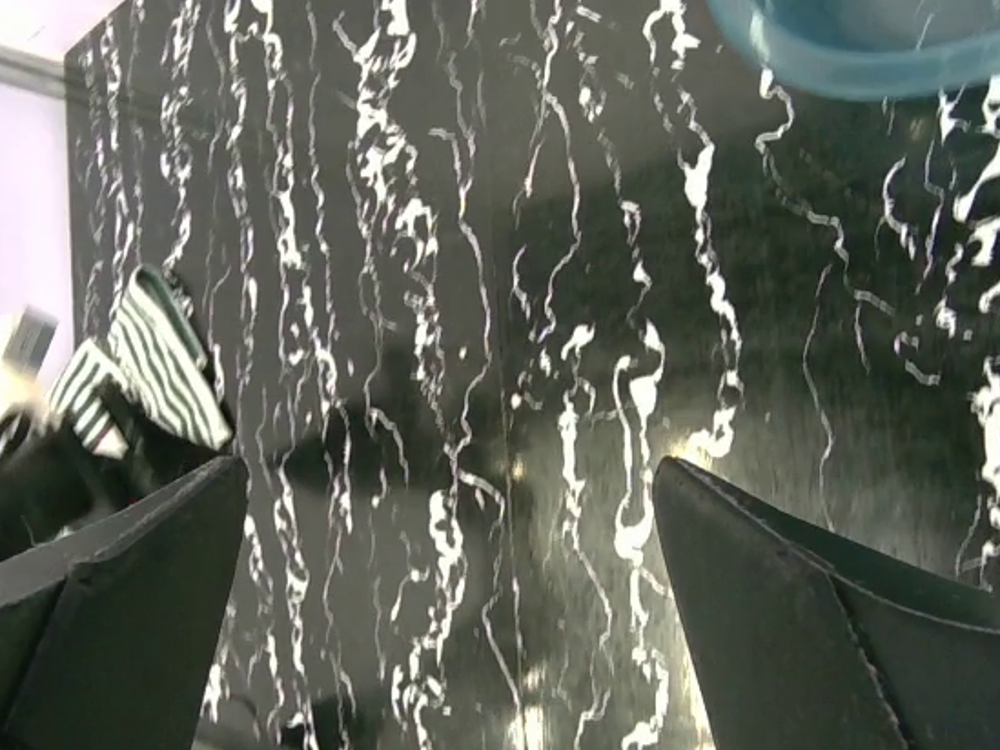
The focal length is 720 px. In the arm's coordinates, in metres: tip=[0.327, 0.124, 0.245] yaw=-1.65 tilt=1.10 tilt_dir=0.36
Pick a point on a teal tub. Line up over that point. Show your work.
Teal tub: pixel (860, 10)
Spot straight below the gripper: (781, 445)
Gap right in the picture ≈ 0.042 m
Gap up in the picture ≈ 0.186 m
Picture right, in the arm's axes = (cos(yaw), sin(yaw)) = (cos(-1.65), sin(-1.65)) = (-0.079, -0.997)
Picture up, in the arm's axes = (-sin(yaw), cos(yaw)) = (0.997, -0.079)
Move = gap right * picture right + gap up * picture up = 0.042 * (-0.079, -0.997) + 0.186 * (0.997, -0.079) = (0.182, -0.057) m
New position = tip + move = (0.327, 0.124) + (0.182, -0.057) = (0.509, 0.067) m
Distance to move = sqrt(0.182^2 + (-0.057)^2) = 0.191 m
Already lined up (within 0.02 m)? 0.191 >= 0.02, so no
